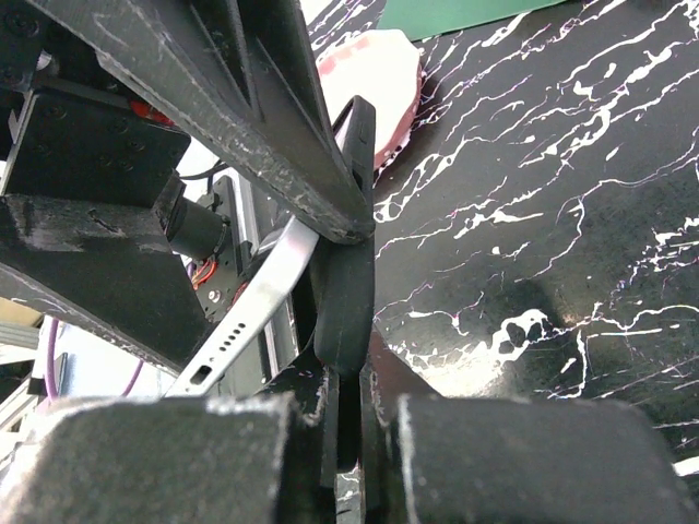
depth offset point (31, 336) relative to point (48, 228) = 195.1 cm
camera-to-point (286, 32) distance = 11.9 cm
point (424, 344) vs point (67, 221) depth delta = 16.7 cm
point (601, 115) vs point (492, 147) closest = point (601, 115)
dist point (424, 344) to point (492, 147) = 16.3 cm
